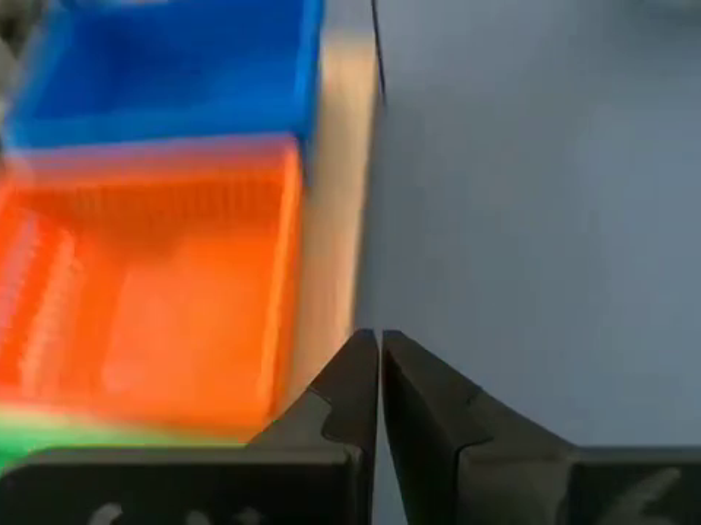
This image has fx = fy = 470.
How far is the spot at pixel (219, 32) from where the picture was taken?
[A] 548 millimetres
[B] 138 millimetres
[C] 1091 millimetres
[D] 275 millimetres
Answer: [D] 275 millimetres
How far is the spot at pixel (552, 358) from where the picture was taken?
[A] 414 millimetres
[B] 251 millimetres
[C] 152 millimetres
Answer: [B] 251 millimetres
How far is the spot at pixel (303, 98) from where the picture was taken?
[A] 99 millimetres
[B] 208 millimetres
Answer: [B] 208 millimetres
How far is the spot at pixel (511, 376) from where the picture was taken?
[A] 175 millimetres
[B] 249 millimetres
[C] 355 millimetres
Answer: [B] 249 millimetres
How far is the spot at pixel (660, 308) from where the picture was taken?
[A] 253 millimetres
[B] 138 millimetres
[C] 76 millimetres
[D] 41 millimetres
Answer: [A] 253 millimetres
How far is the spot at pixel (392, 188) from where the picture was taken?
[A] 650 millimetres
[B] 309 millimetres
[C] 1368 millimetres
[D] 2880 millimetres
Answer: [B] 309 millimetres
